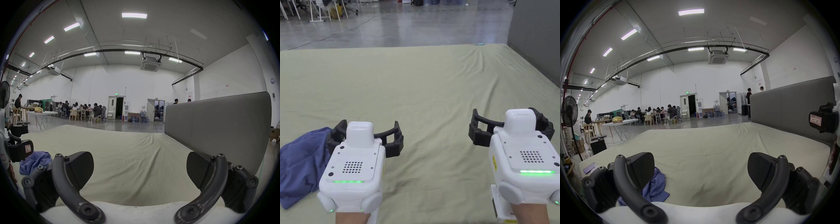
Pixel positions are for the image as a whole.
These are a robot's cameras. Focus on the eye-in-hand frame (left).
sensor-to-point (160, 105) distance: 7.64 m
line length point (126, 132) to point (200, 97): 8.25 m
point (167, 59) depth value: 5.80 m
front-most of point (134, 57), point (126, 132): point (126, 132)
